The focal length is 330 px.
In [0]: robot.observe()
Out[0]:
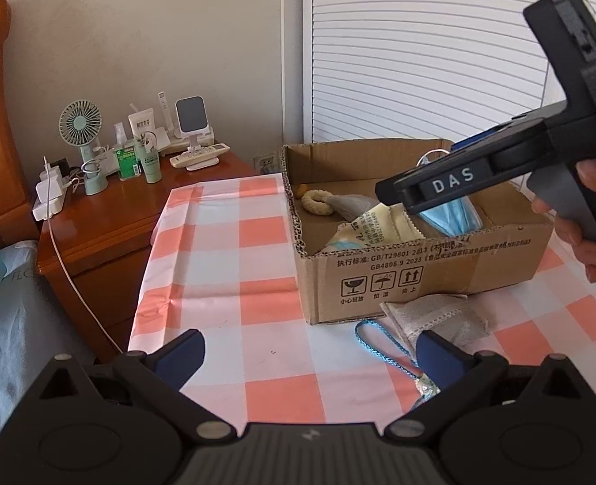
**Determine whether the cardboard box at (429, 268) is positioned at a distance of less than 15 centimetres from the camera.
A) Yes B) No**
B

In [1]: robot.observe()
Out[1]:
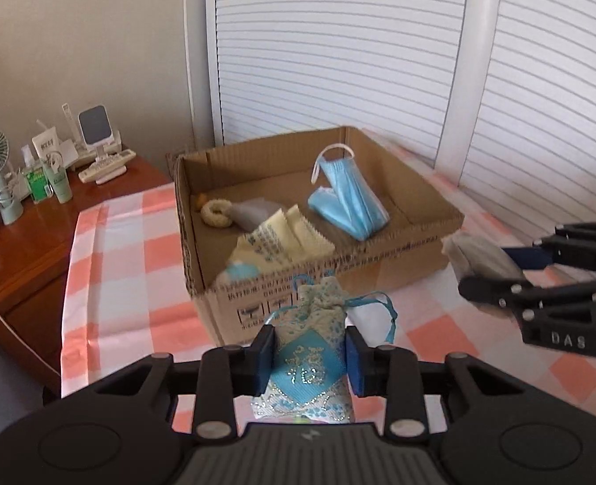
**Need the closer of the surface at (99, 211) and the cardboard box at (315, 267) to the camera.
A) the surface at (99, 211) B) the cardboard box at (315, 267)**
B

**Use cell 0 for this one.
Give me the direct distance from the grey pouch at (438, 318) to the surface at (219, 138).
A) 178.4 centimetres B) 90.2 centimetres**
B

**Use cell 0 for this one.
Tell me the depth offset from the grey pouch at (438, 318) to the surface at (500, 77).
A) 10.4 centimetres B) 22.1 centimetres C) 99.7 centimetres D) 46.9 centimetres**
B

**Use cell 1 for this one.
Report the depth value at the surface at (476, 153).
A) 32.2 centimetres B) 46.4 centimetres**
B

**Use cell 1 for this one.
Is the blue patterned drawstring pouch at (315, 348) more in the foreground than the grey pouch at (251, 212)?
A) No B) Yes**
B

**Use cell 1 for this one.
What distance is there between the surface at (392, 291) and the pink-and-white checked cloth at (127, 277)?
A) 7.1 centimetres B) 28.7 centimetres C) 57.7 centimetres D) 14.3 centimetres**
B

